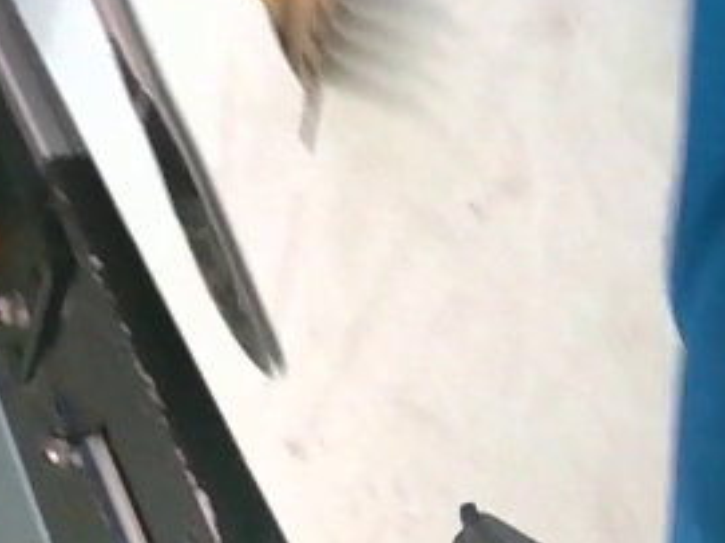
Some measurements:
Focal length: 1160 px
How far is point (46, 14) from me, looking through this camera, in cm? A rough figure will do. The camera is 39 centimeters from point (46, 14).
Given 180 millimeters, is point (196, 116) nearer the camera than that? nope
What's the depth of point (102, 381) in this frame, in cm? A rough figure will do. Maybe 38 centimeters.
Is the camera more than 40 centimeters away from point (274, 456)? nope
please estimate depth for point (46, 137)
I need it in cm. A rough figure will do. It's about 40 centimeters away.
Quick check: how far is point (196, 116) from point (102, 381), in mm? About 112 millimeters apart.
